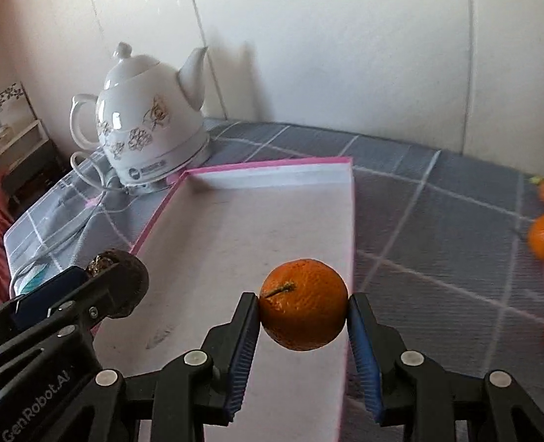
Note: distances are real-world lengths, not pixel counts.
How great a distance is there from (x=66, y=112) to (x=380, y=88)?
146.0 cm

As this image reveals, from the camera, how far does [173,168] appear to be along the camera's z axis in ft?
1.262

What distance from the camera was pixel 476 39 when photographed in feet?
0.691

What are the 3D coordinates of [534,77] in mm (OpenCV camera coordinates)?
(258, -147, 191)

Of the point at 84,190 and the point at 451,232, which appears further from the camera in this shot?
the point at 84,190

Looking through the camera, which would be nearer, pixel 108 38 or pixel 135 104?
pixel 135 104

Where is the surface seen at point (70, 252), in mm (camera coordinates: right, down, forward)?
(-273, 41, 341)

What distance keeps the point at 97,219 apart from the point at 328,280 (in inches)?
12.87

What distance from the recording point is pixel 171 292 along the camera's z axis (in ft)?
0.824

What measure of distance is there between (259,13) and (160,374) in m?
0.423

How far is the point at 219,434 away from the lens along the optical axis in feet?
0.503

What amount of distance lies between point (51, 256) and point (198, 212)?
24.1cm

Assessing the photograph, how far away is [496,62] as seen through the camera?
212 millimetres

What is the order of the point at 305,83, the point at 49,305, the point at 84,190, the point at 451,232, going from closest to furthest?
1. the point at 49,305
2. the point at 451,232
3. the point at 305,83
4. the point at 84,190

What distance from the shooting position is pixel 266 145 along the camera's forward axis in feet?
1.311

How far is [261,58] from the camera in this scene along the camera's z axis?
1.296 ft

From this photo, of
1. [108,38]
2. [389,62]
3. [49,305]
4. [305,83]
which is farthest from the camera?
[108,38]

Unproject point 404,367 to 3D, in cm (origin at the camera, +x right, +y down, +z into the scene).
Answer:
(3.6, 4.1, 7.1)

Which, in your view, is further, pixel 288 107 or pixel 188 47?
pixel 188 47

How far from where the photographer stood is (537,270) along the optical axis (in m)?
0.171

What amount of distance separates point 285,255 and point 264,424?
0.137 metres

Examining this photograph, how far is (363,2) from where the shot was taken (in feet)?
0.851

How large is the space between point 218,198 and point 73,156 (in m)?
0.254
